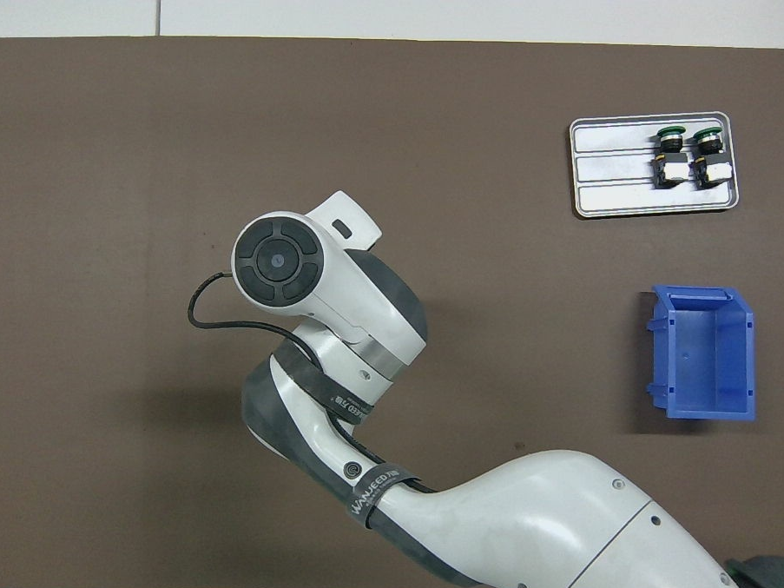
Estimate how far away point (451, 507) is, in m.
0.420
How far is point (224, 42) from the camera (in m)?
0.885
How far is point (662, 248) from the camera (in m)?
0.859
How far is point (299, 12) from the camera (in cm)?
89.1
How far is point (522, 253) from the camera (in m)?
0.863
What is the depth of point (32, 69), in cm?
88.2
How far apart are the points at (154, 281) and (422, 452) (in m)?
0.451
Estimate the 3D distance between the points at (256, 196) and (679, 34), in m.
0.674
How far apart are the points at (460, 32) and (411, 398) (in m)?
0.547
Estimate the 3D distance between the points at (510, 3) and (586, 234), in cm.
36.3
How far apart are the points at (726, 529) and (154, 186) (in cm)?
94.8
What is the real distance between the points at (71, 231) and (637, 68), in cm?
86.1
